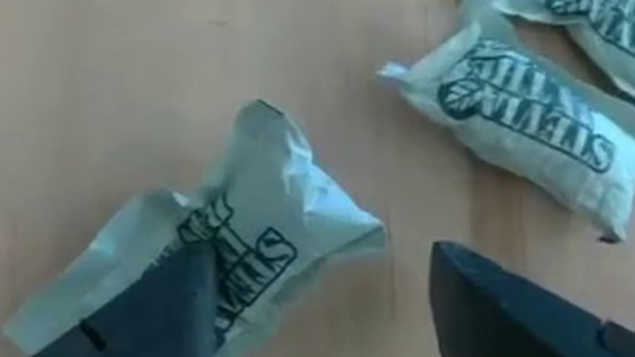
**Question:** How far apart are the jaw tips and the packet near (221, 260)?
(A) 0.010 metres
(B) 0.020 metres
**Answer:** B

